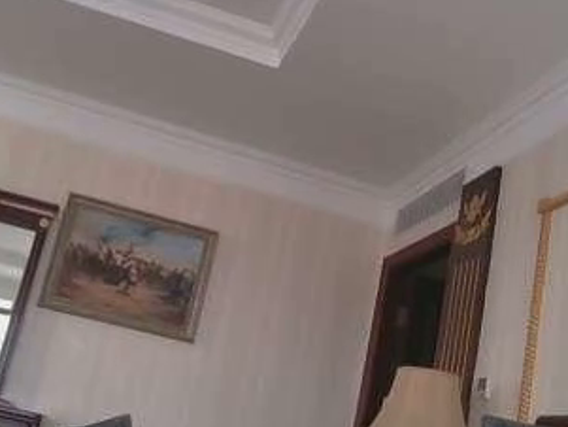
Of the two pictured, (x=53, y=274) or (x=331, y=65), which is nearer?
(x=331, y=65)

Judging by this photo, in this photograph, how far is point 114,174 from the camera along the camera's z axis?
152.86 inches

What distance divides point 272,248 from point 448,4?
1793mm

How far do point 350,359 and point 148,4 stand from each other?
81.98 inches

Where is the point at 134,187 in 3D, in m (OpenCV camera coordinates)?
(-0.784, -0.131, 3.893)

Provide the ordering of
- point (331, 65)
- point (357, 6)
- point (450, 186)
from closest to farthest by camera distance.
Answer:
point (357, 6)
point (331, 65)
point (450, 186)

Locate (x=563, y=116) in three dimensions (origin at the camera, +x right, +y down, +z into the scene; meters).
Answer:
(1.042, -0.361, 2.800)

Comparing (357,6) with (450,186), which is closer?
(357,6)

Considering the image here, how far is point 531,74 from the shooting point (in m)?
2.91

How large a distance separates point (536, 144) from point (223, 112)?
1535 millimetres

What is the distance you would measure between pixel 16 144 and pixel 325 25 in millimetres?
1814

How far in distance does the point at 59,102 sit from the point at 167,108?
1.936ft

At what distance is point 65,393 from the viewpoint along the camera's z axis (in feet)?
11.58

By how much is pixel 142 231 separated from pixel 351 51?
1.50m

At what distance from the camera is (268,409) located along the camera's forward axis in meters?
3.78

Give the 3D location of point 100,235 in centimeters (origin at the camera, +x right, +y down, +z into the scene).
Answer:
(-93.7, 11.3, 377.2)

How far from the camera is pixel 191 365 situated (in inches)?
147.03

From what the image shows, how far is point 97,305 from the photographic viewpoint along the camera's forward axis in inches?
144.78

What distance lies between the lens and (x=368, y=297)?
4.10 m

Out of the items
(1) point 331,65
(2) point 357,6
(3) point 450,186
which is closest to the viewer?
(2) point 357,6

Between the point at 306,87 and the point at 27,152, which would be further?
the point at 27,152

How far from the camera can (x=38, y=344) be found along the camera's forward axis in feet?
11.67

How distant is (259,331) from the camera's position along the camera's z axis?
152.70 inches
